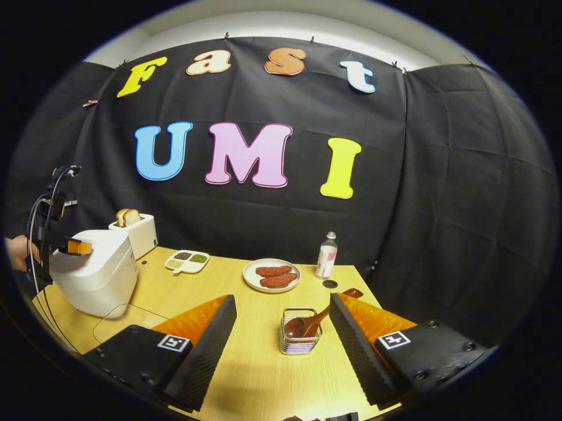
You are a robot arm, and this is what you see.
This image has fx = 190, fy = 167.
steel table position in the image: No steel table in view.
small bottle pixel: column 326, row 255
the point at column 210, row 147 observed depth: 74.8 centimeters.
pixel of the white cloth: Not visible.
